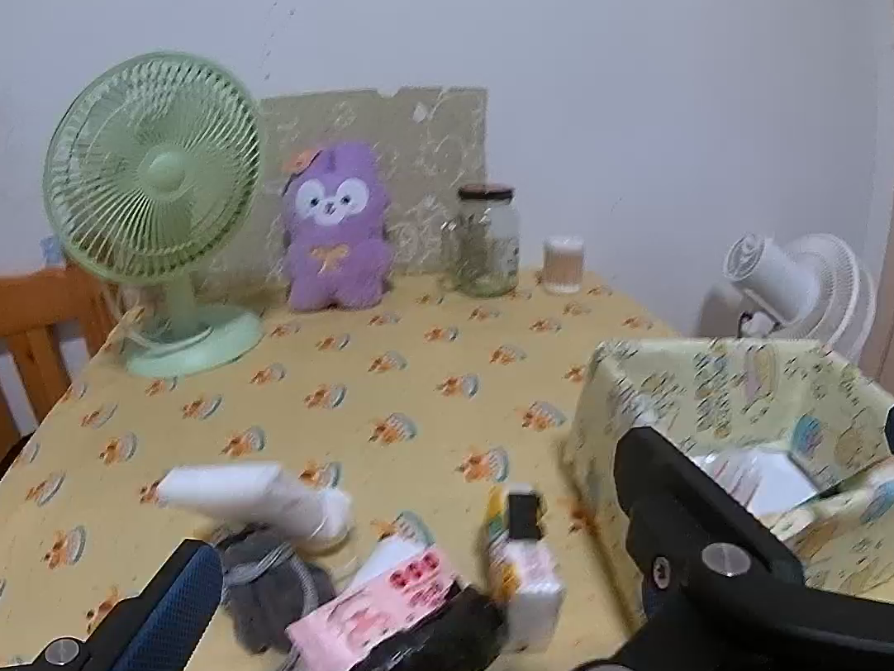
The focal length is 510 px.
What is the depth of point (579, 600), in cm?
25.1
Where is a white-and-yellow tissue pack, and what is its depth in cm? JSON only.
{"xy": [525, 578], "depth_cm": 20.6}
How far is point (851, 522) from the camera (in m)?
0.163
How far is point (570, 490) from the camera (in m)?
0.329
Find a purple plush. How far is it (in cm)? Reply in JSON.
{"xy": [335, 227], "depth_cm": 59.4}
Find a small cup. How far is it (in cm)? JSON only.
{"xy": [563, 263], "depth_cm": 65.0}
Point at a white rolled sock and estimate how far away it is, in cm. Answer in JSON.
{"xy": [266, 500], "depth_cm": 22.1}
